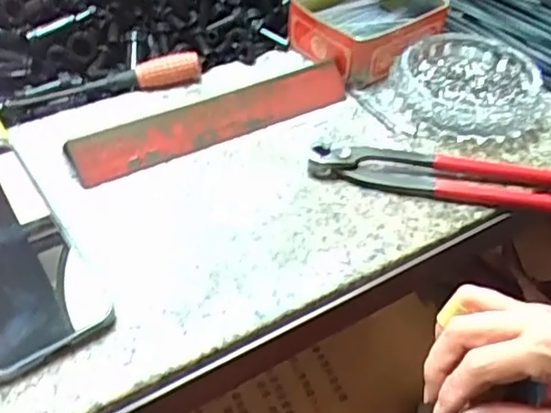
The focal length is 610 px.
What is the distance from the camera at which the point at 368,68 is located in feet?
1.748

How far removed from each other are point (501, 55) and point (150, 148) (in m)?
0.315

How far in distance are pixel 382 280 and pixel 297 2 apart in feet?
0.902

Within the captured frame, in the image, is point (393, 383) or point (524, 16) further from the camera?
point (393, 383)

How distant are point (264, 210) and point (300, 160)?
0.187 ft

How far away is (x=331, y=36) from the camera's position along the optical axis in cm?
52.1

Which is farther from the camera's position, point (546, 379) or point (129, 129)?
point (129, 129)

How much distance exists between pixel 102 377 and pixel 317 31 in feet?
1.136

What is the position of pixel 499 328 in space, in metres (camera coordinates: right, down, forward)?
(0.121, 0.066, 0.330)

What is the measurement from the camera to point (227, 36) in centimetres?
57.0

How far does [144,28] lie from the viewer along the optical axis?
57.6 cm

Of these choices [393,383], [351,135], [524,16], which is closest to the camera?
[351,135]

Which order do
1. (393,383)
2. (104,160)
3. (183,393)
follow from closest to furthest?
(183,393) < (104,160) < (393,383)

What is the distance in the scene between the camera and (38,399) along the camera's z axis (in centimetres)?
32.9

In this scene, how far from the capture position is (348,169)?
456mm

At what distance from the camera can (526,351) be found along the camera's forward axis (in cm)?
30.9

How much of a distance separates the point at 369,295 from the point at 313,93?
0.636 feet

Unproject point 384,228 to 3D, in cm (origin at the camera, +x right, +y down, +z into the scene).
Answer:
(7.6, 1.6, 42.6)

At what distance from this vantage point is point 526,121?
49.2cm

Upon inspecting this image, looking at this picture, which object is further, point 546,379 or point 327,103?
point 327,103

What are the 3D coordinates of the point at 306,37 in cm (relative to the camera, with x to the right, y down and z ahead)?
(2.8, -15.4, 55.9)

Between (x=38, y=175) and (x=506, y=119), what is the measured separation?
361mm

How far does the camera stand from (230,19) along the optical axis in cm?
58.1
